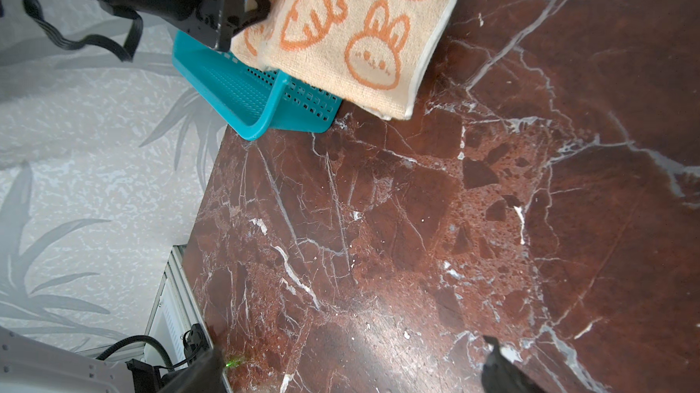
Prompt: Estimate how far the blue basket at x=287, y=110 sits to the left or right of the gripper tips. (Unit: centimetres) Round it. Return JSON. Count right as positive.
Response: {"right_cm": -6}

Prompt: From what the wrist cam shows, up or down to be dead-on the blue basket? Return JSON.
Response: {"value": "up"}

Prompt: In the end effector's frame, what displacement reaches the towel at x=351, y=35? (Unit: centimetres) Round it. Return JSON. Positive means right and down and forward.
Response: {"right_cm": 1, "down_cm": -11, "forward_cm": 19}

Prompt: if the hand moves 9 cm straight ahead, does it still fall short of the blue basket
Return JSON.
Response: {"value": true}

